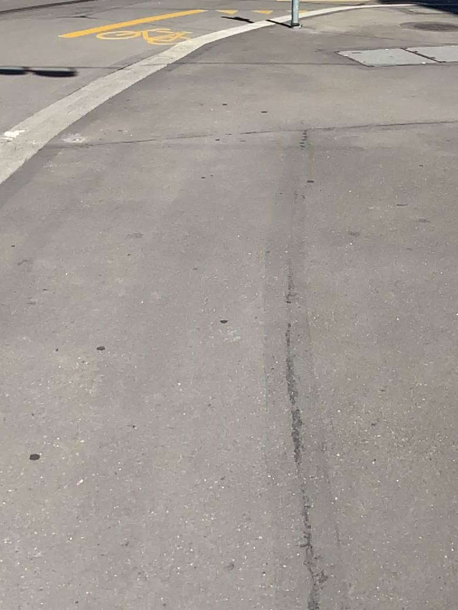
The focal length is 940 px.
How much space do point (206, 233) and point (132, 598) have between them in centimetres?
217

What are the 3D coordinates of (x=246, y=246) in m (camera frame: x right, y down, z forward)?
(0.07, -0.24, 3.89)

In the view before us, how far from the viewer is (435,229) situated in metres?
4.07

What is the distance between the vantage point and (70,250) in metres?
3.84

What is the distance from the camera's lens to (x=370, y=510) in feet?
7.69

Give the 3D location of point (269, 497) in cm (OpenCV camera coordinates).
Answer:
(10, 47, 239)

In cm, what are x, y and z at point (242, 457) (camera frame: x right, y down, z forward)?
(4, 40, 254)

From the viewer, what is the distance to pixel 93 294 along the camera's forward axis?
3.46m

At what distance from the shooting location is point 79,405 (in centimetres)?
277

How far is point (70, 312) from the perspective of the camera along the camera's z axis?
10.9 ft

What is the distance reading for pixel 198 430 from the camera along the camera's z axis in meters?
2.65

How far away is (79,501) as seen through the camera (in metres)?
2.36

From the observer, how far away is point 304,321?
3.28m
